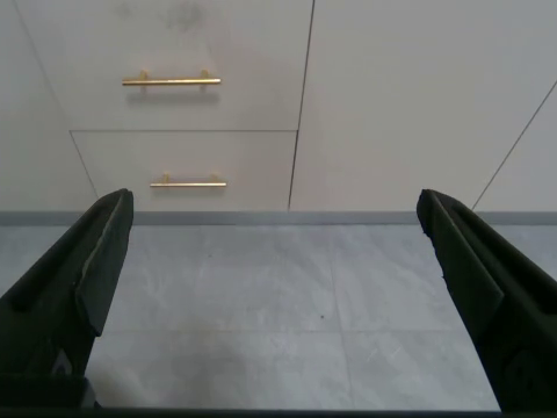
### Depth order question: does pixel (364, 174) come after pixel (111, 393) going away from the camera? (yes/no)
Yes

### Depth order question: does pixel (304, 249) come after pixel (186, 175) going away from the camera? (yes/no)
Yes

### Depth order question: does pixel (385, 357) come after pixel (469, 31) going away from the camera? (yes/no)
Yes

### how far away is pixel (289, 179) from the camera in this shot
Tell me briefly.
About 0.841 metres.

### Q: distance between pixel (385, 357) and pixel (469, 31)? Tell me briefly.
~0.604 metres

### Estimate the distance that separates pixel (289, 179) and pixel (304, 249). Answer in a sentence.
The distance is about 0.189 metres.

